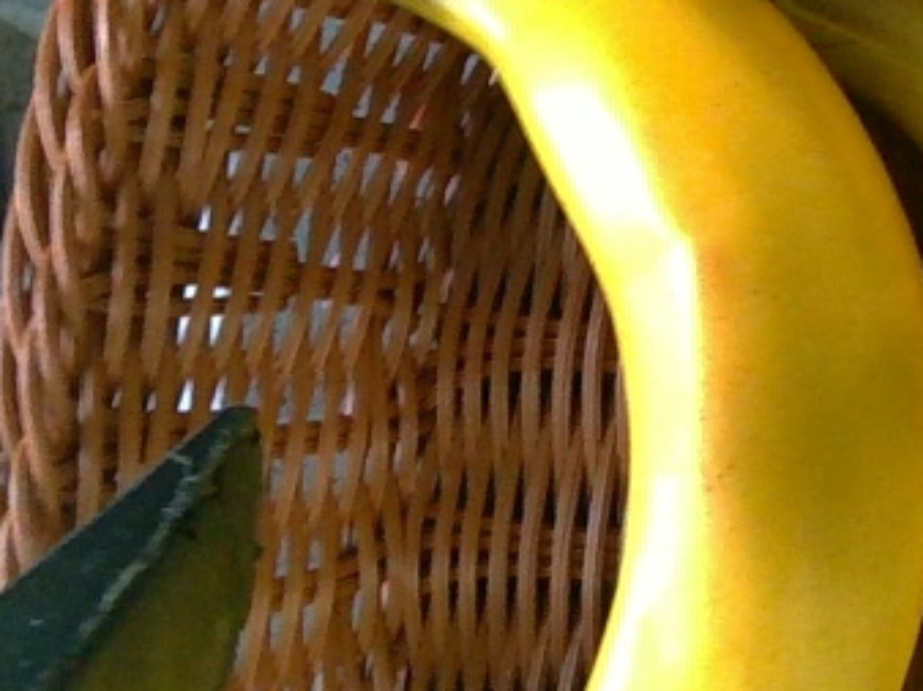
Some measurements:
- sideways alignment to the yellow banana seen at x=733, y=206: right by 0.010 meters
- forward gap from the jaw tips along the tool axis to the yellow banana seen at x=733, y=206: 0.025 meters
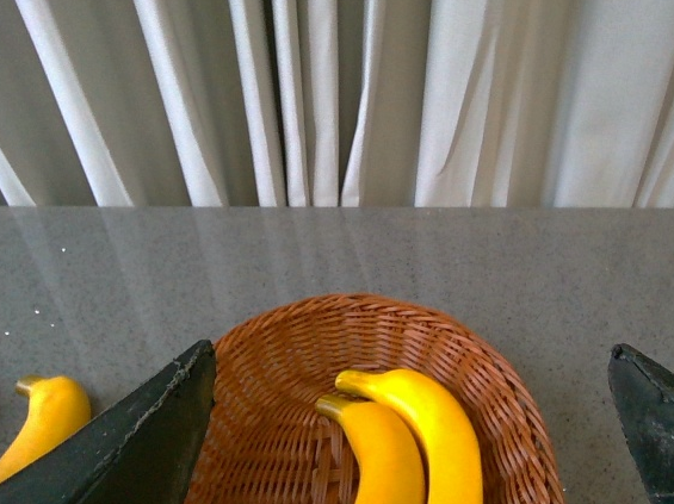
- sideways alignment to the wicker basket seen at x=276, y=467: left by 0.074 meters
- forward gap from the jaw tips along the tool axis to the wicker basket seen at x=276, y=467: 0.125 meters
